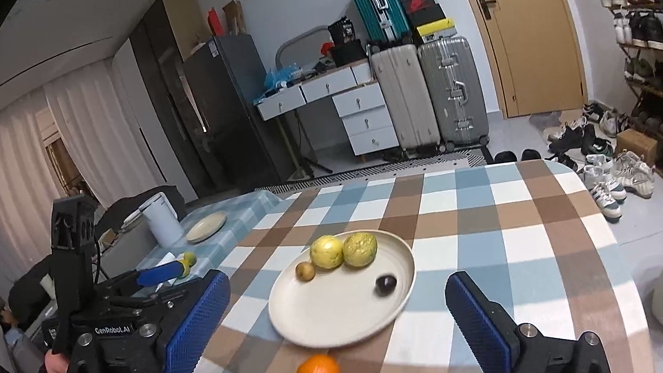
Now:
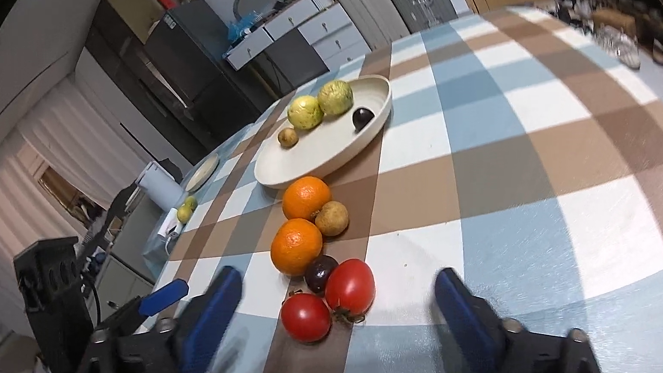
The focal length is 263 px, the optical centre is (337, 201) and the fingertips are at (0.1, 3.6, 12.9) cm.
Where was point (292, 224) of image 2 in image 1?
out of view
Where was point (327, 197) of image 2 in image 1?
out of view
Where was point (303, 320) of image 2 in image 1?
out of view
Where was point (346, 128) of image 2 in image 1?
[364, 290]
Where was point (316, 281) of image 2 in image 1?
out of view
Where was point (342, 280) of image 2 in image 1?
out of view
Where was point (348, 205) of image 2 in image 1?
out of view
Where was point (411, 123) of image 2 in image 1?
[424, 315]
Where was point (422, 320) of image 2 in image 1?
out of view
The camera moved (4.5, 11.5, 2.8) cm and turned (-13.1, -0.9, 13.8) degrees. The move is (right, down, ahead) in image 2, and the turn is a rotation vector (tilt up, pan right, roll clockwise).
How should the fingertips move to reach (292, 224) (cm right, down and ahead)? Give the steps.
Match in image 1: out of view, so can't triangulate
Depth by eye ≈ 18.4 cm
Right of the camera = (x - centre x) * depth / focal length = (292 - 337) * 18.4 / 263 = -3.1 cm
Down from the camera = (y - centre y) * depth / focal length = (224 - 201) * 18.4 / 263 = 1.6 cm
From the fingertips = (right, down, depth) - fingertips = (-3.1, 1.6, 18.4) - (0.1, 3.6, 12.9) = (-3.2, -2.0, 5.5) cm
Between the fingers? no
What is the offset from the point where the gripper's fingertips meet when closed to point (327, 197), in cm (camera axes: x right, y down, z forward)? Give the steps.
Match in image 1: out of view, so can't triangulate
Depth by eye ≈ 21.0 cm
Right of the camera = (x - centre x) * depth / focal length = (327 - 337) * 21.0 / 263 = -0.8 cm
Down from the camera = (y - centre y) * depth / focal length = (197 - 201) * 21.0 / 263 = -0.3 cm
From the fingertips = (right, down, depth) - fingertips = (-0.8, -0.3, 21.0) - (0.1, 3.6, 12.9) = (-0.9, -3.9, 8.1) cm
Between the fingers? no
